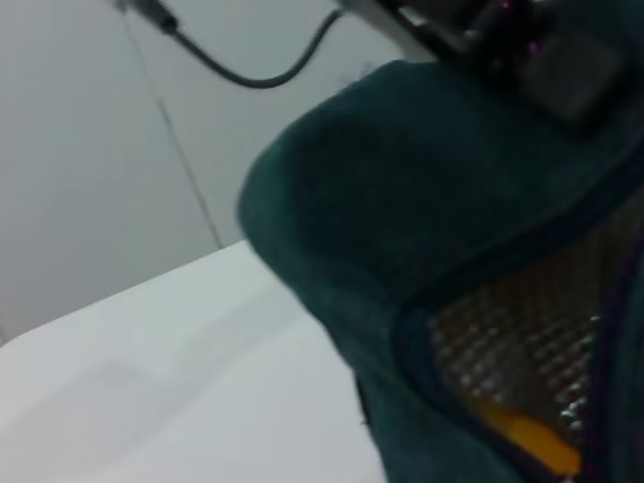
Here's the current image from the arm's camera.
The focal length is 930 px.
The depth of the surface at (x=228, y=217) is 4.6 feet.
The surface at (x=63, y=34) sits 4.1 feet from the camera.
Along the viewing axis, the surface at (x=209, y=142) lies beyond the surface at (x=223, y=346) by 2.6 feet.
